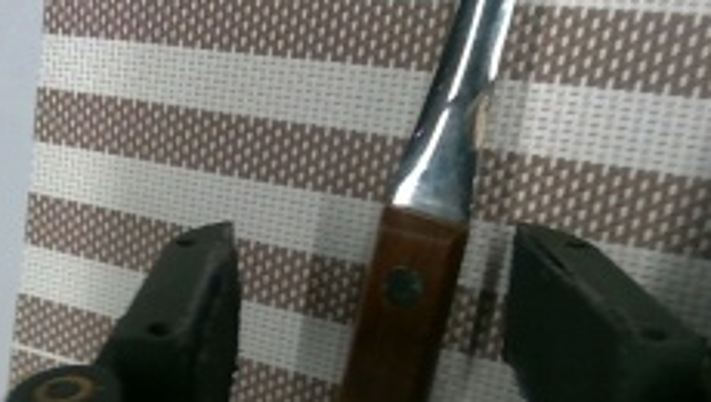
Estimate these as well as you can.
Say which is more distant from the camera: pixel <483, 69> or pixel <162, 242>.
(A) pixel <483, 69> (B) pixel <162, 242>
(B) pixel <162, 242>
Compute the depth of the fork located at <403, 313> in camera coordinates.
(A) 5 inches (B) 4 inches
(B) 4 inches
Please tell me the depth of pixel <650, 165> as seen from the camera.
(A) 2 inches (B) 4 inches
(B) 4 inches
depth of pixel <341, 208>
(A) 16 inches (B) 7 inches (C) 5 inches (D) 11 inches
(C) 5 inches
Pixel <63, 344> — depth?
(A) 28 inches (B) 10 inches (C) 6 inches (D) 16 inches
(C) 6 inches
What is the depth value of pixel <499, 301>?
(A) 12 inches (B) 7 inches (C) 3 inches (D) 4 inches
(D) 4 inches
